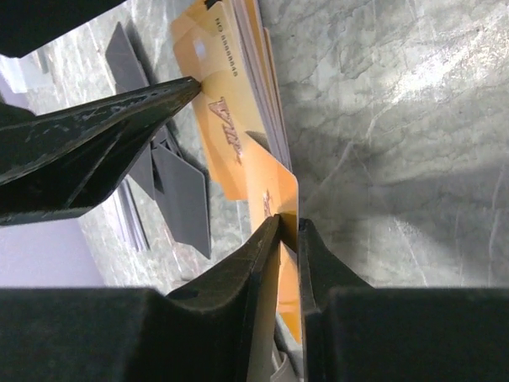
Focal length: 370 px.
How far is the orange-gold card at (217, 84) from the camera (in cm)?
17.0
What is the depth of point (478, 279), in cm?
12.5
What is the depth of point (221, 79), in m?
0.165
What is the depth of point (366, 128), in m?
0.138
